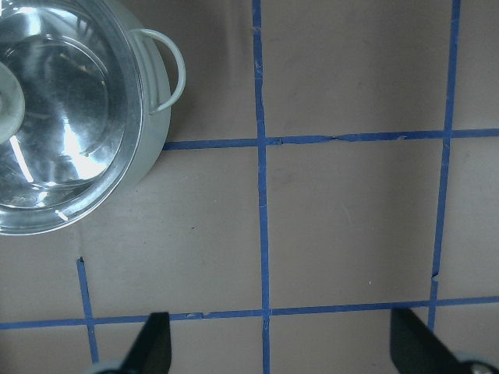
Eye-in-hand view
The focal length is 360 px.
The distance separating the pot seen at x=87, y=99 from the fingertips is 34.4cm.
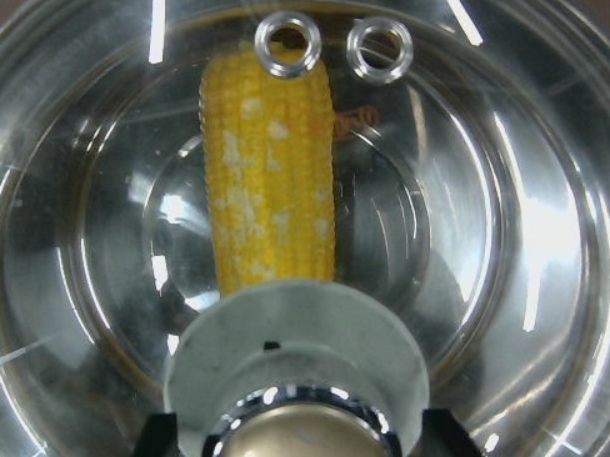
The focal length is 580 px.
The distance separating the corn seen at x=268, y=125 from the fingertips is 10.3cm.
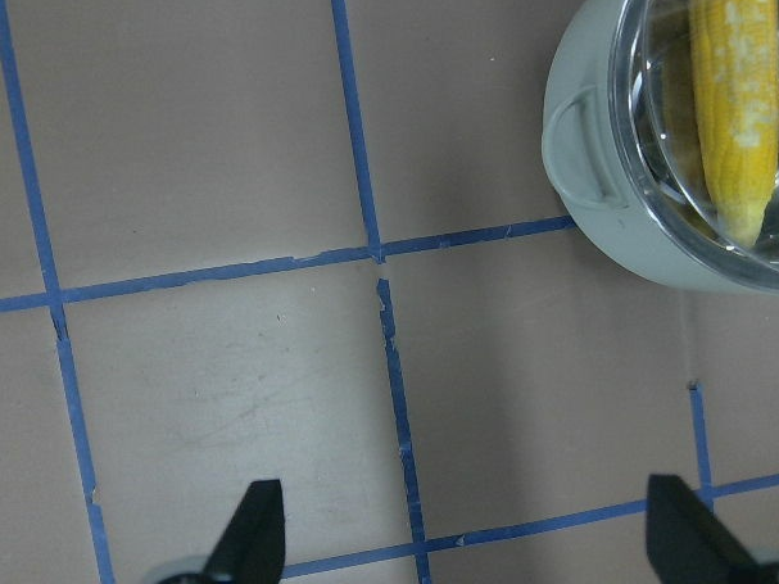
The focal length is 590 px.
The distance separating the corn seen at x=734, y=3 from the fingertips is 35.9cm.
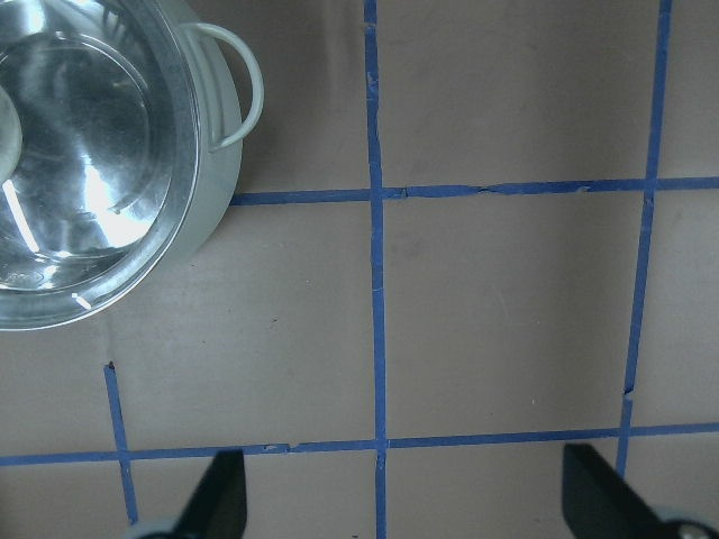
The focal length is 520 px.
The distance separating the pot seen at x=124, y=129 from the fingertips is 33.7cm.
